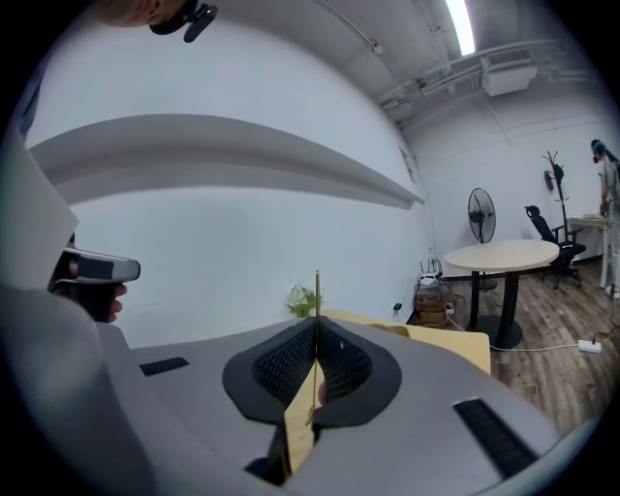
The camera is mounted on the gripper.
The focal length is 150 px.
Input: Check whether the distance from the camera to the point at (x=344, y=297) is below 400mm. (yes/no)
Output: No.
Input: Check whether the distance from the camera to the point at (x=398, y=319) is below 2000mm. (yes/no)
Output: Yes.
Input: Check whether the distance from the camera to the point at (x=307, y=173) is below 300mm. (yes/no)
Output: No.
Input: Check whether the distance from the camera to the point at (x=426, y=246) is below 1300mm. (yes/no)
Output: No.
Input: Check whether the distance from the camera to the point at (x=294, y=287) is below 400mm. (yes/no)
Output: No.
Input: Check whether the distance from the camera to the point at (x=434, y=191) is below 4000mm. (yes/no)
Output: Yes.
